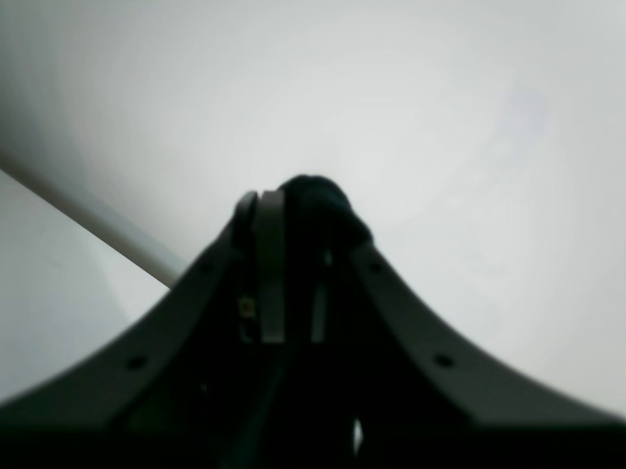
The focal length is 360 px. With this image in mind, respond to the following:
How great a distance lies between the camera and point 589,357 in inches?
19.63

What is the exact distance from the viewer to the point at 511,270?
0.484m

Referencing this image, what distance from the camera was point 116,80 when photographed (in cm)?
55.9

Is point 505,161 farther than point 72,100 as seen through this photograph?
No

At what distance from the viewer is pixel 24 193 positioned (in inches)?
23.11

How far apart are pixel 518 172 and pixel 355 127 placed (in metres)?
0.202

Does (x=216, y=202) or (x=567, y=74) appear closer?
(x=567, y=74)

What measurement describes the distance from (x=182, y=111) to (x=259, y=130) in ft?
0.434

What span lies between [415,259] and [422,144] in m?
0.161

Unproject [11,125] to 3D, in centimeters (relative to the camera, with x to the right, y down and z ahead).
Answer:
(-60.5, -21.9, 67.5)

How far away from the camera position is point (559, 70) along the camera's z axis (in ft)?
1.278

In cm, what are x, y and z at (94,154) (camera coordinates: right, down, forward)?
(-40.2, -14.8, 63.3)

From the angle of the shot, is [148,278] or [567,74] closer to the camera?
[567,74]

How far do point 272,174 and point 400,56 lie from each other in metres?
0.230

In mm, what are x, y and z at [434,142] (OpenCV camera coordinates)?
(149, -113, 452)

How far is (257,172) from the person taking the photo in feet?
1.777

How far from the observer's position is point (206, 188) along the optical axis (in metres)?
0.584

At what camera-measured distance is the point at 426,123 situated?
0.447 metres

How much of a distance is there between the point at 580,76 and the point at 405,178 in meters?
0.203

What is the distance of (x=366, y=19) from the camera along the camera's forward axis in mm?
422

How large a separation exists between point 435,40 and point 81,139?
23.87 inches
